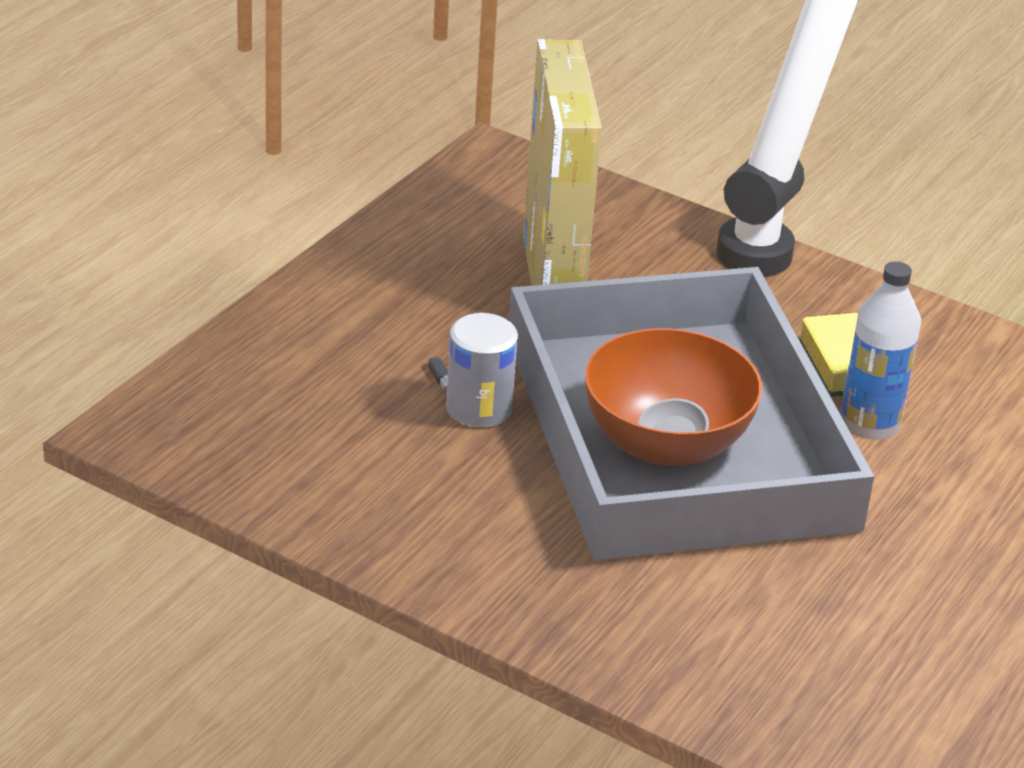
[request] how far is the bottle at (882, 357) from pixel (672, 185) in real life
Report lengths in feet.
[reply] 5.5 feet
[request] Estimate the distance from the camera to the bottle at (882, 357). Report lengths in feet.
[reply] 8.7 feet, roughly.
[request] Compute the depth of the plug at (439, 371) in camera coordinates. Report lengths in feet.
[reply] Somewhere near 9.0 feet.
[request] I want to know how far the box at (561, 165) is from pixel (418, 487). Report lengths in feet.
[reply] approx 1.3 feet
